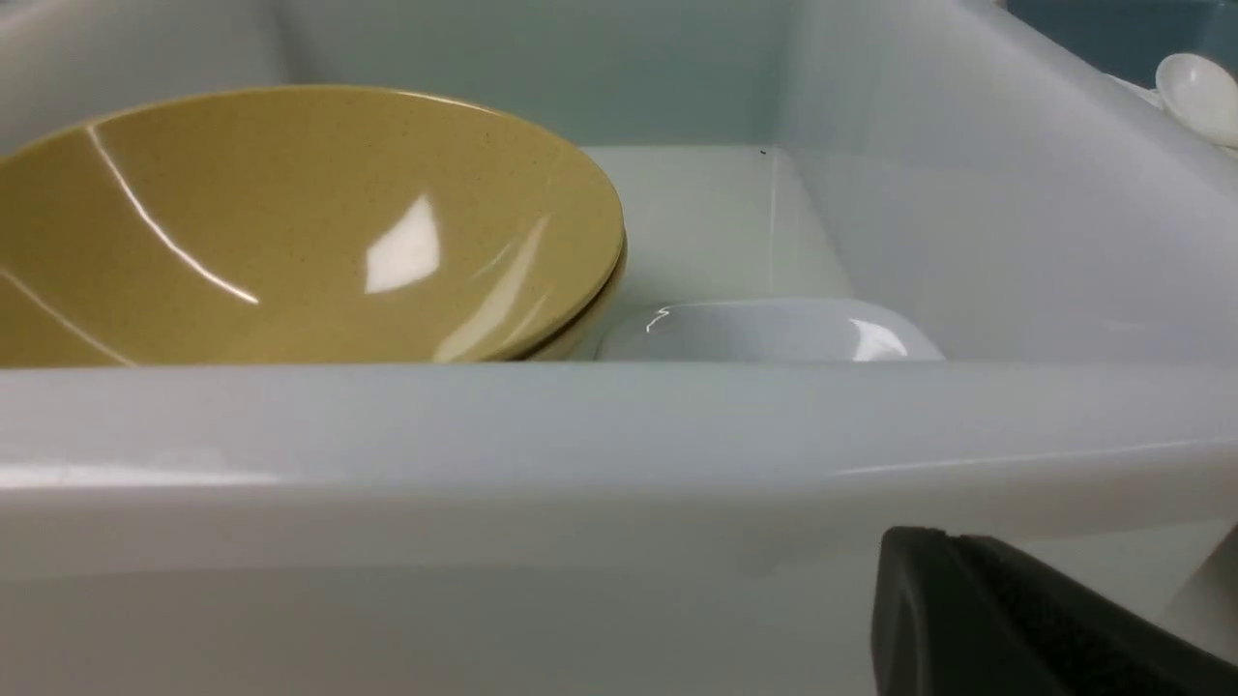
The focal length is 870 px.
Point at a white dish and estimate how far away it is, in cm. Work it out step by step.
Pixel: (775, 330)
Opposite edges: (611, 331), (920, 331)
Span in the image = 920 − 611 = 309 px
True span ≈ 11.2 cm
Distance = focal length × true span / span in the image = 870 × 11.2 / 309 = 31.5 cm
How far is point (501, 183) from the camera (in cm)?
36.6
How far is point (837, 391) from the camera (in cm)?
13.9
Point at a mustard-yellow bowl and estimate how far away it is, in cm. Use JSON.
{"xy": [289, 223], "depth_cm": 37.0}
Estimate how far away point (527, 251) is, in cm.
34.7
